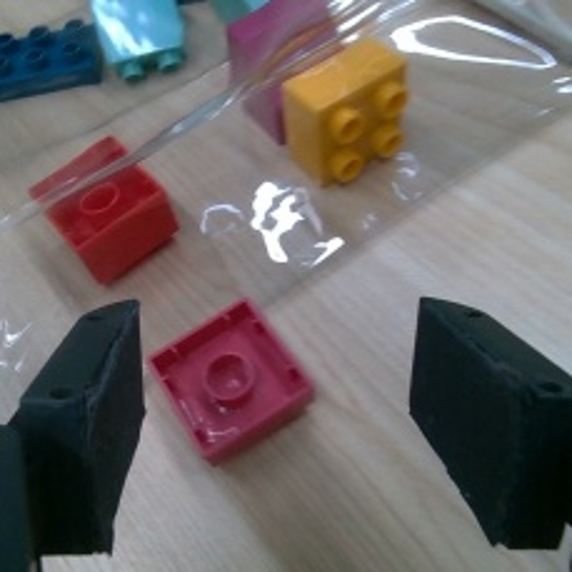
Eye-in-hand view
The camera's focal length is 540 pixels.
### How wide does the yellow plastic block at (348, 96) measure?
About 40 millimetres.

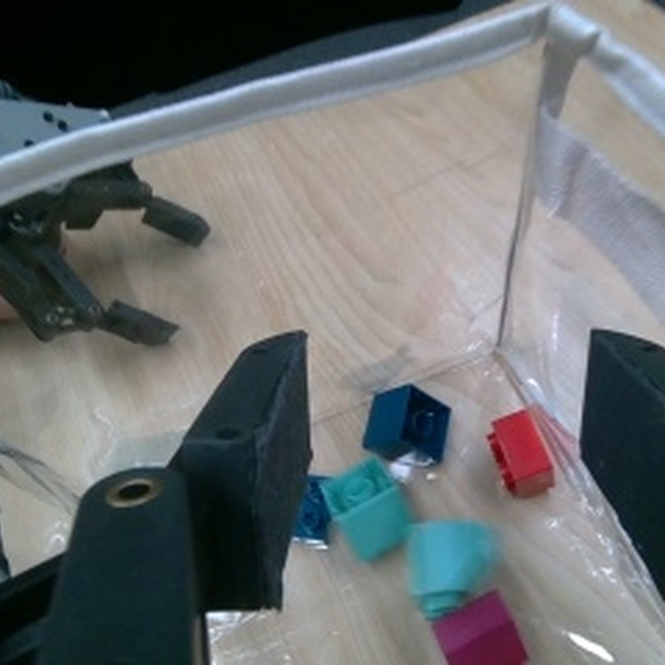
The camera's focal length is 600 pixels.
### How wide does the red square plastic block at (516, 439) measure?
About 24 millimetres.

